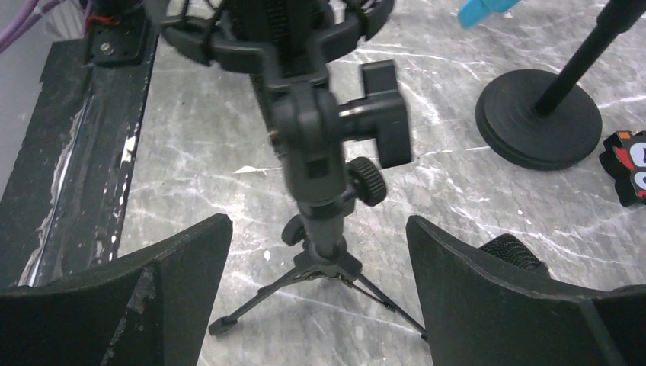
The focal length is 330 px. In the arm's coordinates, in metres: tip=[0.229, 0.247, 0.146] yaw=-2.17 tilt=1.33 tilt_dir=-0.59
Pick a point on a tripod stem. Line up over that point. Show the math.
Tripod stem: at (323, 163)
Where the gripper would land: (316, 223)
Gap right in the image ~ 0.007 m
Gap up in the image ~ -0.006 m (measured parallel to the ground, though from here the point appears above the landing spot)
Image right, in the arm's axes = (cos(yaw), sin(yaw)) = (cos(-2.17), sin(-2.17)) = (-0.564, -0.826)
Image up, in the arm's axes = (-sin(yaw), cos(yaw)) = (0.826, -0.564)
Move = gap right * image right + gap up * image up = 0.007 * (-0.564, -0.826) + (-0.006) * (0.826, -0.564) = (-0.009, -0.002) m
New position = tip + move = (0.229, 0.247) + (-0.009, -0.002) = (0.220, 0.245) m
Length of the move = sqrt((-0.009)**2 + (-0.002)**2) = 0.009 m
Already lined up (within 0.02 m)? 0.009 < 0.02, so yes
